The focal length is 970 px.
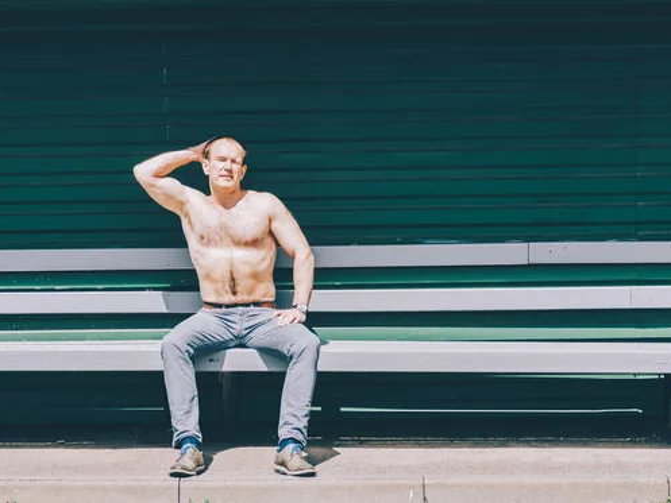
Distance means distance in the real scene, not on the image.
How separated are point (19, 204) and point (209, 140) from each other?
49.6 inches

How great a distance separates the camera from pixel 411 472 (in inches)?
189

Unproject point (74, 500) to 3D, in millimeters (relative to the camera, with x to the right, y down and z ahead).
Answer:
(-1230, 1179, 4625)

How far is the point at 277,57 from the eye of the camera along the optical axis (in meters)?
5.69

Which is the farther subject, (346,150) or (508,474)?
(346,150)

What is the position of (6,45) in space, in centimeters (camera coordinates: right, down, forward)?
(-191, -120, 570)

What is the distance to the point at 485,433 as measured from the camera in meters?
5.65

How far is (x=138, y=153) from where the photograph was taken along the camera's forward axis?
5.72 meters

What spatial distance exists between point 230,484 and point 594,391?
236cm

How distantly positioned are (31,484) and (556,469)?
256 centimetres

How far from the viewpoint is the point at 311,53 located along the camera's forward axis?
18.6 feet

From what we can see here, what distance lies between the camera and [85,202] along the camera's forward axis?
5.72 m

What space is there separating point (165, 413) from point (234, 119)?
1.80 m

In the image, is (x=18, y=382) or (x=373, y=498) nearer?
(x=373, y=498)

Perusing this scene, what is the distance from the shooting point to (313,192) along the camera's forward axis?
5696mm

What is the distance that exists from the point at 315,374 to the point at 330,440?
709 millimetres

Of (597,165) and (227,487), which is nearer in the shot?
(227,487)

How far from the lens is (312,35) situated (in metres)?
5.67

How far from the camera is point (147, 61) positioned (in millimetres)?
5696

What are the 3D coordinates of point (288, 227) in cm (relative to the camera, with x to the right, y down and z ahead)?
(-26, -13, 532)

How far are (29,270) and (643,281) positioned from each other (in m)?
3.58
